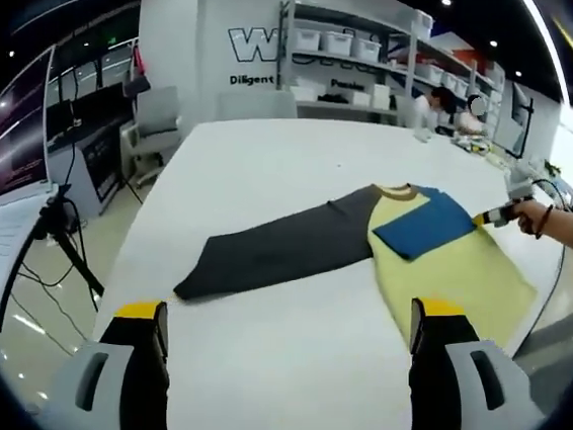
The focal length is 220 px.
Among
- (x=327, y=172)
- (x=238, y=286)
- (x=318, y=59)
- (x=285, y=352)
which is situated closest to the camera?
(x=285, y=352)

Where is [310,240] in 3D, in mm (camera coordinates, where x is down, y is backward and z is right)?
(39, -328, 36)

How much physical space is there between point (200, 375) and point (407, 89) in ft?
9.539

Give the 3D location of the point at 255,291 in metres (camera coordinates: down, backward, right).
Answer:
(0.095, -0.253, -0.038)

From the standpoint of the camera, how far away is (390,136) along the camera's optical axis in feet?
2.981

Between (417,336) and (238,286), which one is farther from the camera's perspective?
(238,286)

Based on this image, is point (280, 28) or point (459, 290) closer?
point (459, 290)

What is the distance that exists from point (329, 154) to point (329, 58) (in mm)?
1981

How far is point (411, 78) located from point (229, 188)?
2692 mm

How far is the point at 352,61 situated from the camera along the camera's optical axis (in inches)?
68.60

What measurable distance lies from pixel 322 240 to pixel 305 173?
233mm

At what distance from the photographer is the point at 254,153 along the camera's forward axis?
0.608m

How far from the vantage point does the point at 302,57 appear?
2.115 metres

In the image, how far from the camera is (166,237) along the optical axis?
31.7cm

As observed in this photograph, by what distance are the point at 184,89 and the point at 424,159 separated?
90.14 inches

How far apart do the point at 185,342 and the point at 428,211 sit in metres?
0.492

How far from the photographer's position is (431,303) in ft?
0.278

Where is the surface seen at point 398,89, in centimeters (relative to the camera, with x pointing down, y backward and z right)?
(-184.7, -246.5, 165.7)

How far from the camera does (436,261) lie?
0.287m

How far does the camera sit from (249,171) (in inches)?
20.07

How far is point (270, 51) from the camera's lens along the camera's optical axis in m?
2.009

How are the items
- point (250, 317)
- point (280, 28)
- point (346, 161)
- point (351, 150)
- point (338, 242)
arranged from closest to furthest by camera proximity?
point (250, 317) < point (338, 242) < point (346, 161) < point (351, 150) < point (280, 28)
